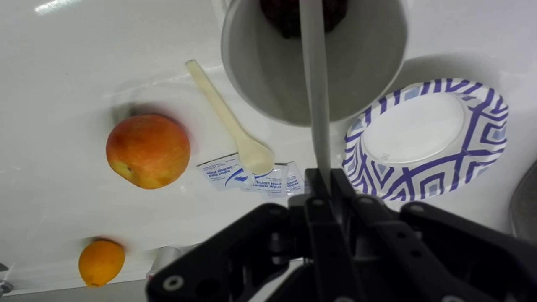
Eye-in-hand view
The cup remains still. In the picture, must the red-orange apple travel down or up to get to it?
up
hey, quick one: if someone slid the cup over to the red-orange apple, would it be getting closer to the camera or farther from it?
farther
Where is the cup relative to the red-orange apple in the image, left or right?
right
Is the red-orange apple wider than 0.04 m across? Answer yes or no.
Yes.
